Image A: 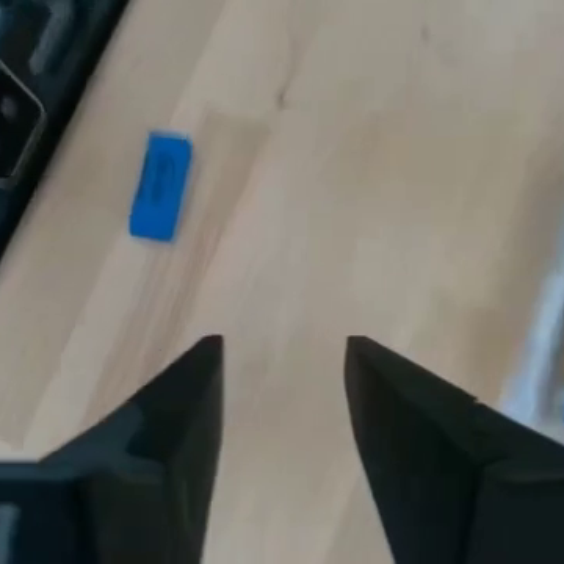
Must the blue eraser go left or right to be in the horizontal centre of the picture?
Right
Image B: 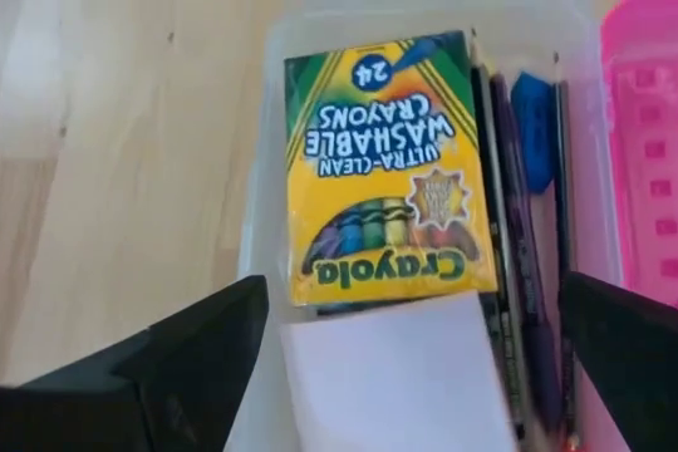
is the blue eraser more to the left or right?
Right
